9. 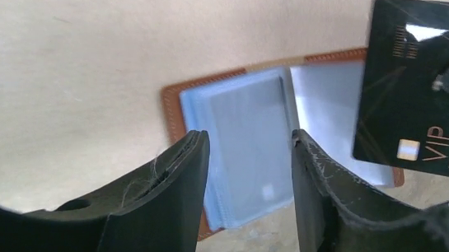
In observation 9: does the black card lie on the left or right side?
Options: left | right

right

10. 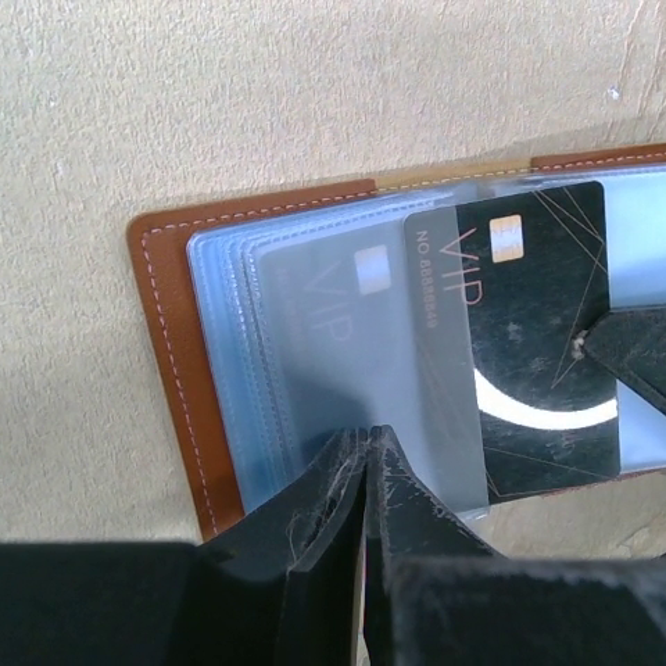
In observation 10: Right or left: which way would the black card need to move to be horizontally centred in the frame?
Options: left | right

left

